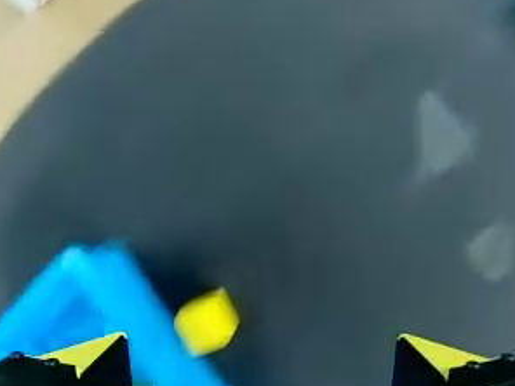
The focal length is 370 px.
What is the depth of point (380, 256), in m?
0.258
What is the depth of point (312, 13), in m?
0.265
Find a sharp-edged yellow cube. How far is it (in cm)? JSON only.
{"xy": [206, 324], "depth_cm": 24.2}
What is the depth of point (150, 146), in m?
0.277
